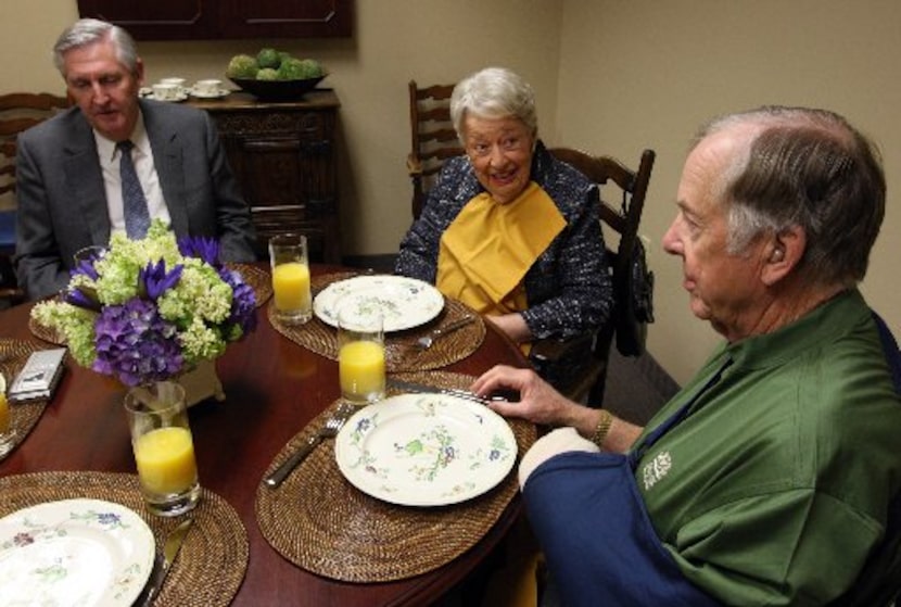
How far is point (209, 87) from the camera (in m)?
3.301
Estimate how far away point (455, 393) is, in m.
1.327
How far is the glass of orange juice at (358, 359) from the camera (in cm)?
128.9
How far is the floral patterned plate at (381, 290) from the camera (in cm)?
167.4
